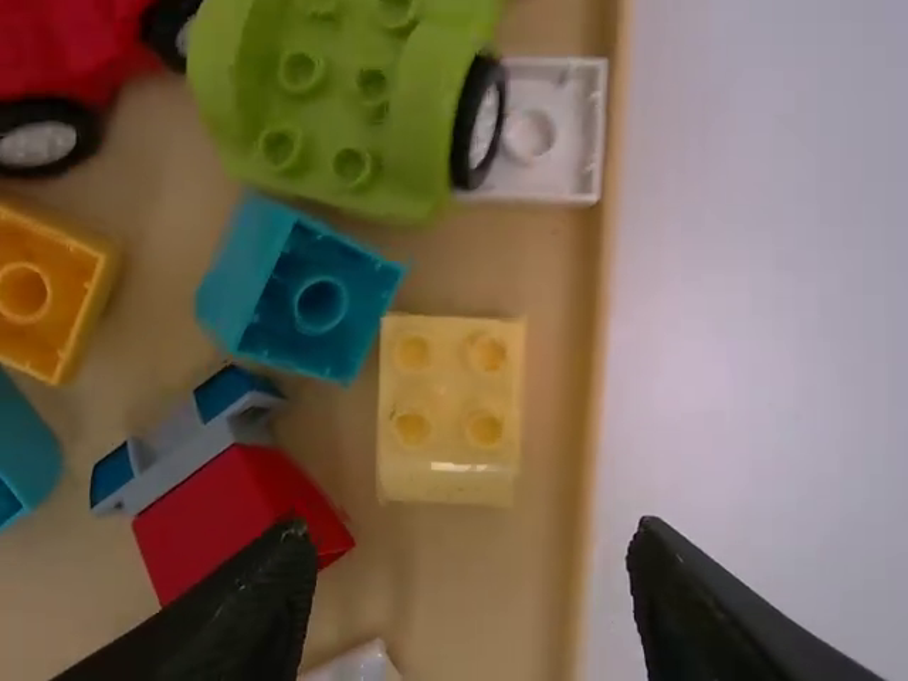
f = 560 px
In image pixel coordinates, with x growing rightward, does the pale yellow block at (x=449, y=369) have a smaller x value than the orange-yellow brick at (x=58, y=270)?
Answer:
no
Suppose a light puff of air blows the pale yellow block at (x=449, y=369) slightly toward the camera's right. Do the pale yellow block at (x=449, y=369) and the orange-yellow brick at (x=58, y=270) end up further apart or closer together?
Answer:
further apart
